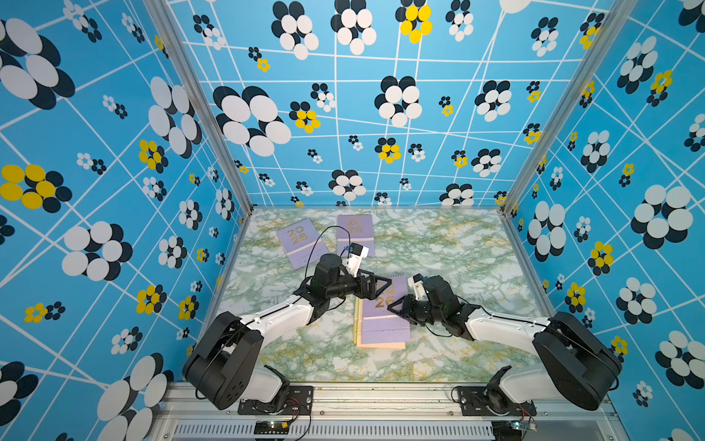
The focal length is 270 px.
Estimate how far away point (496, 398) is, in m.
0.65
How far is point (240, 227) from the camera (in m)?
1.22
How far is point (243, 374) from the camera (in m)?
0.45
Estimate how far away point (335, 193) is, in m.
1.21
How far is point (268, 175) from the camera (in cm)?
113.5
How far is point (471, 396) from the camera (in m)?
0.75
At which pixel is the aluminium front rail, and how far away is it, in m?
(405, 412), 0.738 m
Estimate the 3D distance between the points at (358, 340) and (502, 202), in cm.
91.0
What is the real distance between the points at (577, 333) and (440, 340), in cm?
44.8
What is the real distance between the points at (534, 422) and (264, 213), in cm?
117.0
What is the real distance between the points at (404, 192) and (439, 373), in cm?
73.0
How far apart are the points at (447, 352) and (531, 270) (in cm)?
52.4
